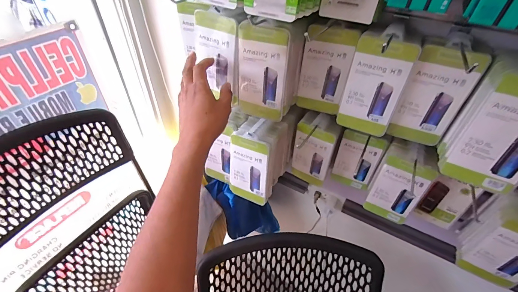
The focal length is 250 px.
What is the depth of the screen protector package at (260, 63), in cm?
44.4
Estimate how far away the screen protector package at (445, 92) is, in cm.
40.9
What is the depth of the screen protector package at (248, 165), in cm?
55.3
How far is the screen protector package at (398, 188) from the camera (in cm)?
53.0
